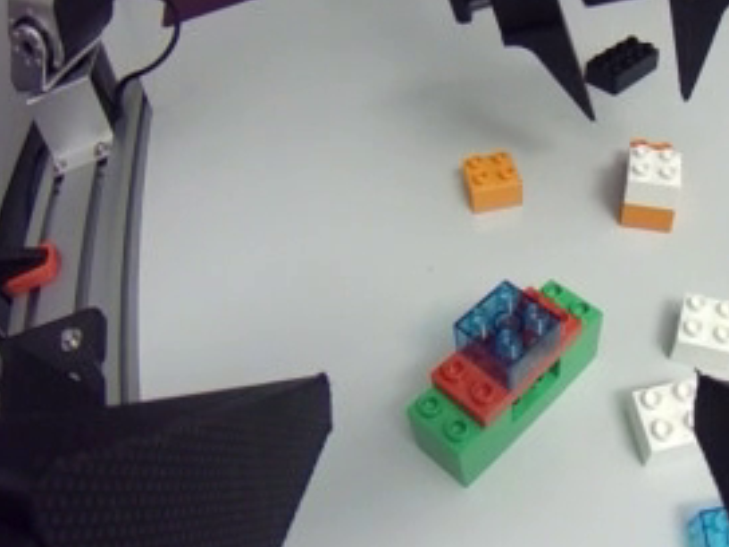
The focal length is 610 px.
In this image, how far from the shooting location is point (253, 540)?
0.088m

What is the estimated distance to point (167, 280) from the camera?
1.258 ft

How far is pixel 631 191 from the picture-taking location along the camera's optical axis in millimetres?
318

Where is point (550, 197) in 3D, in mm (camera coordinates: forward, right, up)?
(369, 116, 48)

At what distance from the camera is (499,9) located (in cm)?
26.7

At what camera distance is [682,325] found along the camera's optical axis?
267 millimetres

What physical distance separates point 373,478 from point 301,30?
468 millimetres

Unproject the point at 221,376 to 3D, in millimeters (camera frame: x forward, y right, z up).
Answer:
(327, -80, -56)

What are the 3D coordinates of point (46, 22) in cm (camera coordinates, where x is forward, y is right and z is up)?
(34.7, -22.5, 15.7)

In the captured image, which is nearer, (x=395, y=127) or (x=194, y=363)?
(x=194, y=363)

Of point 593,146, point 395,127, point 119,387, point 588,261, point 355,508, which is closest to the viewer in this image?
point 355,508

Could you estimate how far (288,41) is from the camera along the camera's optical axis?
0.579 m

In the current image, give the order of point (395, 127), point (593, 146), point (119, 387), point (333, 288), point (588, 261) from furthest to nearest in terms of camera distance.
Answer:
point (395, 127), point (593, 146), point (333, 288), point (588, 261), point (119, 387)

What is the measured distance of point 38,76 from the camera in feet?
1.240

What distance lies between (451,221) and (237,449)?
301 mm

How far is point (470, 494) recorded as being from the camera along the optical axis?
0.258m

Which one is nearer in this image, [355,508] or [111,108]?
[355,508]

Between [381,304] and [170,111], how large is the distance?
1.027ft

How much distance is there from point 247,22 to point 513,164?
40.4 cm

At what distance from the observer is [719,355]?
25.6cm

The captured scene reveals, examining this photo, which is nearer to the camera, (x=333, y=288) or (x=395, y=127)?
(x=333, y=288)

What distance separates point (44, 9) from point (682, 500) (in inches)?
18.19

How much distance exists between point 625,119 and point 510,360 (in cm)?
27.2
